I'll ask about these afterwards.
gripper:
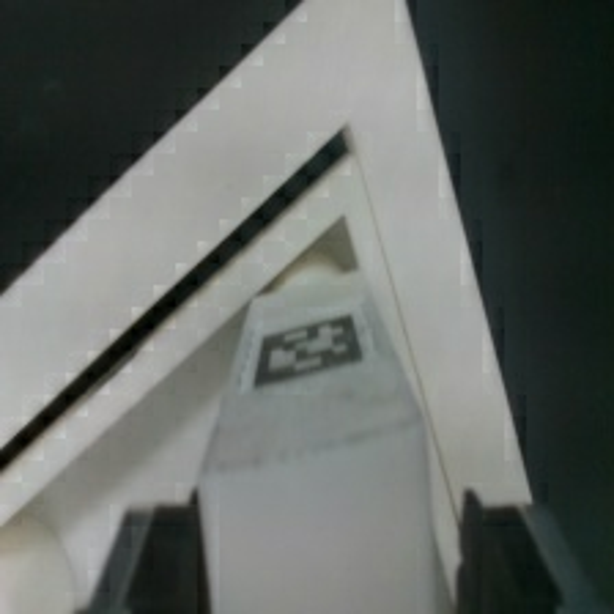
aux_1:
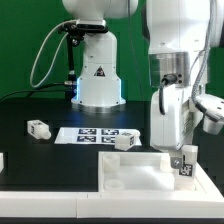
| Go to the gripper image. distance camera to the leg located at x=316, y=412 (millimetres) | 70 |
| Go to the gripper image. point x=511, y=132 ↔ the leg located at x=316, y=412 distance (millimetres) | 104 |
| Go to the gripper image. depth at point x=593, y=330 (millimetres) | 149 |
